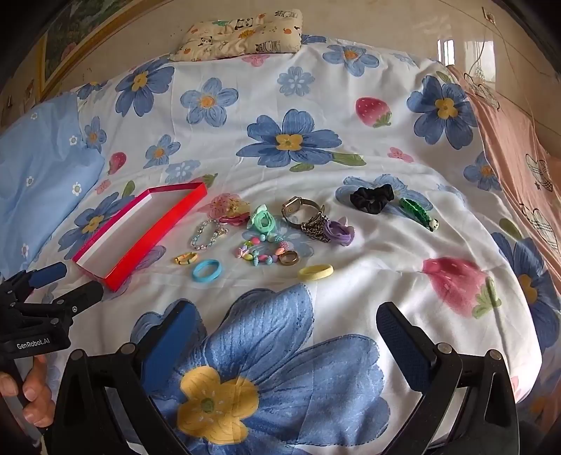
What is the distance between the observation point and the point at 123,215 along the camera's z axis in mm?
425

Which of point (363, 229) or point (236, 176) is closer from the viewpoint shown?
point (363, 229)

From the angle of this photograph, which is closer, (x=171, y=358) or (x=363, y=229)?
(x=171, y=358)

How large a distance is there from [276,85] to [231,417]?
2.418ft

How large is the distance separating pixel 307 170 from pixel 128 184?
56.1 cm

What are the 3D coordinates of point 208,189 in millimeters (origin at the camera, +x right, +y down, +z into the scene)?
(-168, -109, 445)

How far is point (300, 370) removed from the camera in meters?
0.146

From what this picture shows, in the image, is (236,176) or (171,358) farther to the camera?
(236,176)

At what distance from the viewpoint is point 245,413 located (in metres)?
0.121

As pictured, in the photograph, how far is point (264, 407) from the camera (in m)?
0.124

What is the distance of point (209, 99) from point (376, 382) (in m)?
0.746

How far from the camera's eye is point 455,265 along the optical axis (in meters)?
0.215

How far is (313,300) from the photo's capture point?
0.195 metres

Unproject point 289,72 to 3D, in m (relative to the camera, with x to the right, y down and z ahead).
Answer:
(0.012, -0.512, 0.519)

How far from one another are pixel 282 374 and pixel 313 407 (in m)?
0.038

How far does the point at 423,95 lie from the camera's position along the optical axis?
1.548 feet

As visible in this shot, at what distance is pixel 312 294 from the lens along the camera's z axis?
19.7cm
